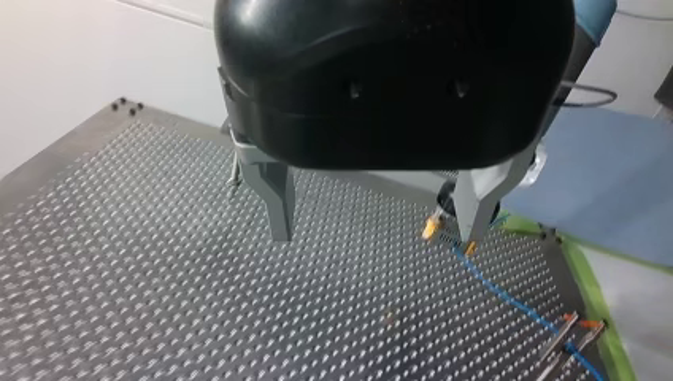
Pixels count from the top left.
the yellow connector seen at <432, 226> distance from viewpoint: 607 millimetres
